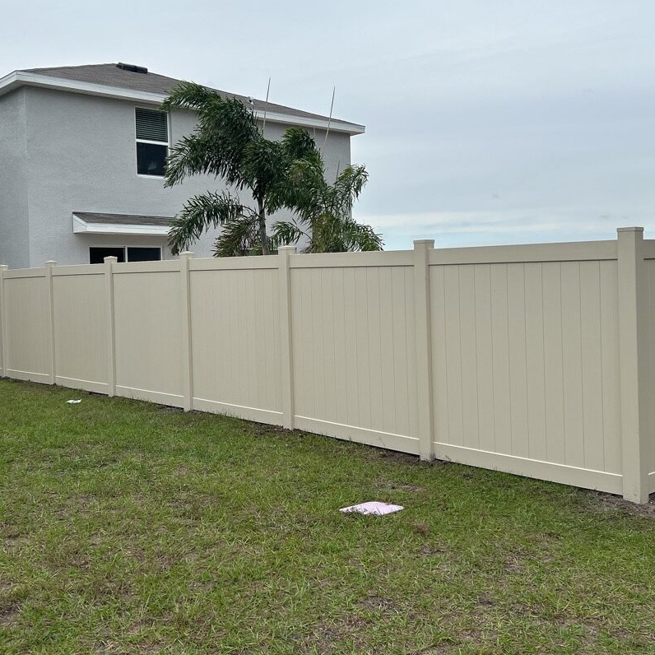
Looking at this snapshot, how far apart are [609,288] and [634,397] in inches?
31.2

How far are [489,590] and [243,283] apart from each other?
5.61 meters

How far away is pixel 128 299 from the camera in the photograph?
11367mm

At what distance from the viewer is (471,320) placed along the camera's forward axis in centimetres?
688

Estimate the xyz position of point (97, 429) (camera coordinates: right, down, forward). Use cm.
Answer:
(-256, 114, 917)

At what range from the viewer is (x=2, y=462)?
7639 mm

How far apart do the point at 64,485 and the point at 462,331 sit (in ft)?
11.6

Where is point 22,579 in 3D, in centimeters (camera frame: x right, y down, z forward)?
(-174, 144, 473)

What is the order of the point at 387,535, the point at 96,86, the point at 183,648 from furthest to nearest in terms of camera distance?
the point at 96,86
the point at 387,535
the point at 183,648

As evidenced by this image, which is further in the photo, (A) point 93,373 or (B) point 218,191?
(B) point 218,191

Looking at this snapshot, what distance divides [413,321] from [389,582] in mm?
3201

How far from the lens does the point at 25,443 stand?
27.8ft

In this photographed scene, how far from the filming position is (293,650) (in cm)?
377

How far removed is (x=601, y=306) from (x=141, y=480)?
395 cm

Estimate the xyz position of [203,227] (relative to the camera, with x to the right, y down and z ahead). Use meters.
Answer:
(-2.64, -2.13, 17.43)

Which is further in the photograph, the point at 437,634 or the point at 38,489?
the point at 38,489

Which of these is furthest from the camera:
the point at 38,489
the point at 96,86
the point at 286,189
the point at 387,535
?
the point at 96,86

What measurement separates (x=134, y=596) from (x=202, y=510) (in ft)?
5.06

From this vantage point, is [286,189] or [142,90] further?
[142,90]

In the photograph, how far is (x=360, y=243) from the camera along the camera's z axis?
14.2m

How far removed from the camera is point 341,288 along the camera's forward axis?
26.7ft

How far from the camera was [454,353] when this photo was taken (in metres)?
7.04

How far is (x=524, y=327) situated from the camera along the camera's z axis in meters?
6.49
